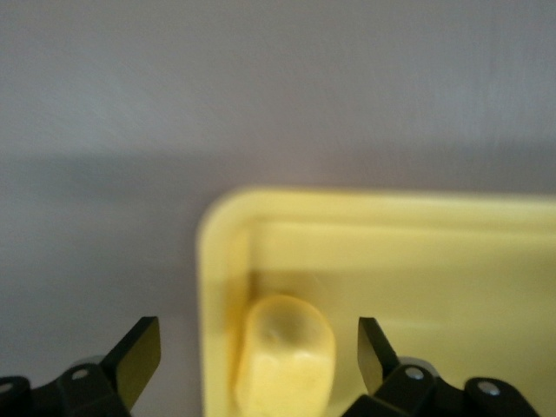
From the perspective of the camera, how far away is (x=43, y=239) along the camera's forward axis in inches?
9.55

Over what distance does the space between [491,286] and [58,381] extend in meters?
0.24

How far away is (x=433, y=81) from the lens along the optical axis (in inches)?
8.02

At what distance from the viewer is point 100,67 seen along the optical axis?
21.4 centimetres

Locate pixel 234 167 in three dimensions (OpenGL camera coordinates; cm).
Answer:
(-3.0, 2.9, -21.7)

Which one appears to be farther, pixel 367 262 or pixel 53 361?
pixel 53 361

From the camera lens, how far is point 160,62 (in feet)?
0.69

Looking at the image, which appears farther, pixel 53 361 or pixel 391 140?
pixel 53 361

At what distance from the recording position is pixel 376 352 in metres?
0.12

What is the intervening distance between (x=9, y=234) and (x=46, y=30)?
14.4 centimetres

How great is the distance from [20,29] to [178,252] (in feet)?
0.57

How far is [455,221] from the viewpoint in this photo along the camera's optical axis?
0.667 feet

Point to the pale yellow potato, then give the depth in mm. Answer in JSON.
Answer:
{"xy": [284, 355], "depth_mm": 200}

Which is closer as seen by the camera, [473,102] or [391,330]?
[473,102]

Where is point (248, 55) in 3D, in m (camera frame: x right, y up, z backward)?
(-0.020, 0.095, -0.203)

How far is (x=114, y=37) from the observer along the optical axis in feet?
0.69

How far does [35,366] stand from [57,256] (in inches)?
3.84

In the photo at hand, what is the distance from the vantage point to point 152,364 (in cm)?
14.3
